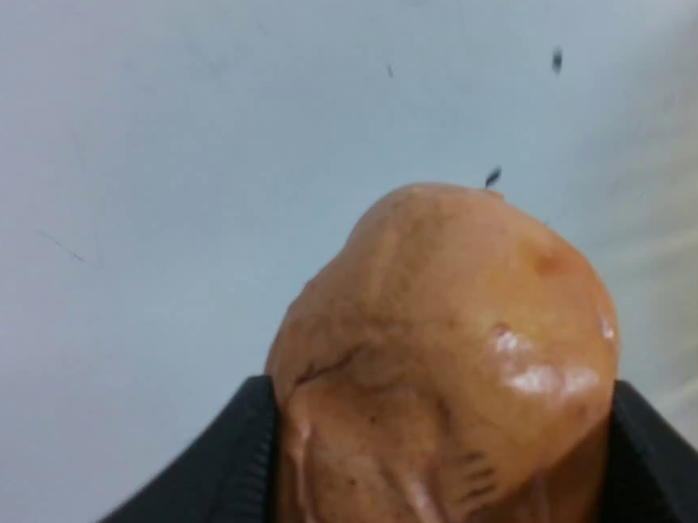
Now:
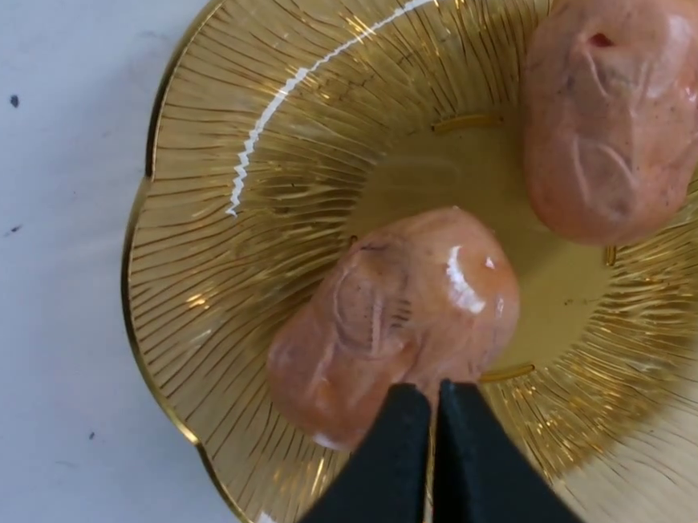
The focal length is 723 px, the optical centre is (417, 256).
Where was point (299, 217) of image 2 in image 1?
out of view
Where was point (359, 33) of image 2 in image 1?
out of view
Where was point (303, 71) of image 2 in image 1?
out of view
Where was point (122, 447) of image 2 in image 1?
hidden
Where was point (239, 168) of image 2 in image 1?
out of view
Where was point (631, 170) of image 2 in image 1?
out of view
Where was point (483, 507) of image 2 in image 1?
on the gripper
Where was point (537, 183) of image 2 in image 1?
out of view
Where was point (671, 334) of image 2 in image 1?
out of view
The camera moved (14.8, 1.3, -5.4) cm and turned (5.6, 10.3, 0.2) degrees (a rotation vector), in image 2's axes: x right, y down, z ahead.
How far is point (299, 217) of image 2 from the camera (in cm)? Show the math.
Same point in image 1: out of view, so can't triangulate
Estimated depth ≈ 26.2 cm
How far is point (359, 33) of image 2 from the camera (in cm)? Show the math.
Same point in image 1: out of view, so can't triangulate
Estimated depth ≈ 23.9 cm
